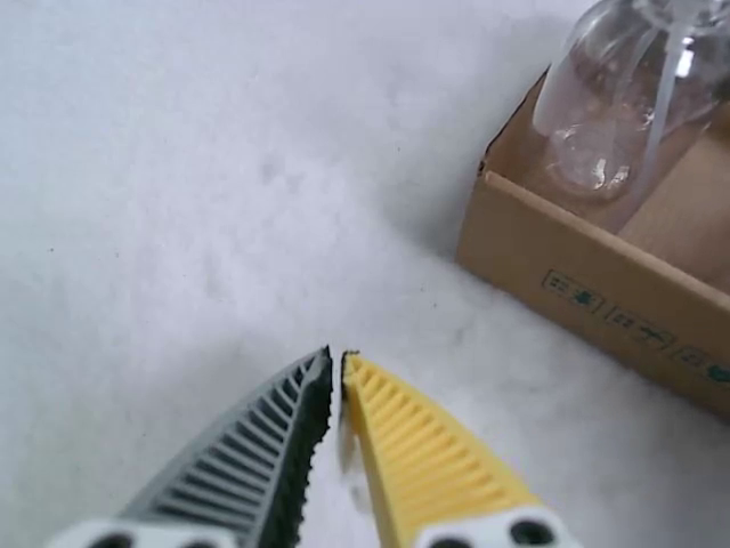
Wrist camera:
distance from the surface at column 264, row 118 to the surface at column 80, row 112 (inches)	3
the surface at column 327, row 335 range from camera (inches)	7
range to the surface at column 57, row 111 (inches)	10
